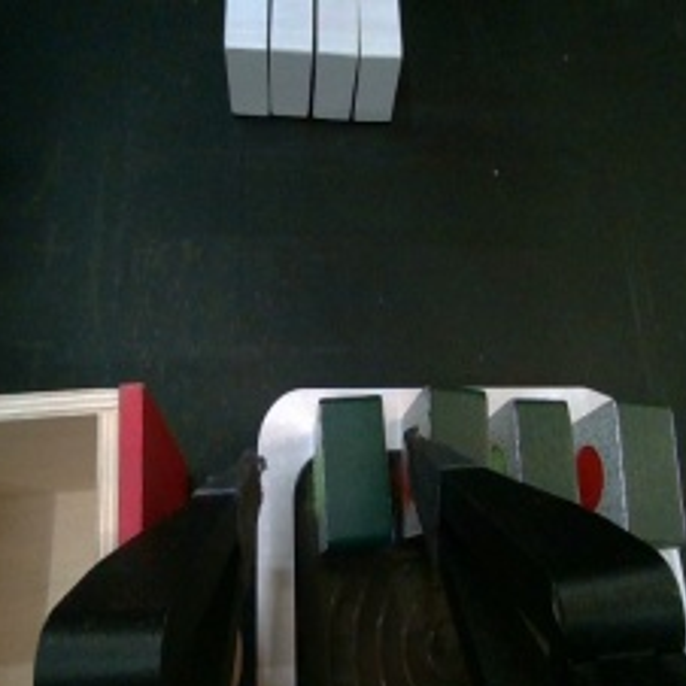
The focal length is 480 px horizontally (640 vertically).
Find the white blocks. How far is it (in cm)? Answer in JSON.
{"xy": [317, 56], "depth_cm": 23.3}
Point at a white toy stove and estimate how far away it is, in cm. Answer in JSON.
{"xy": [332, 654], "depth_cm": 17.8}
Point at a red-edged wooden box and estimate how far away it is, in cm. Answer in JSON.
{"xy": [44, 517], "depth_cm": 19.2}
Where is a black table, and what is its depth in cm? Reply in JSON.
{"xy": [302, 244], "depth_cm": 24.5}
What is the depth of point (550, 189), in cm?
26.6
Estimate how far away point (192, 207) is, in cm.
24.4
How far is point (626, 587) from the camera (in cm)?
7.2
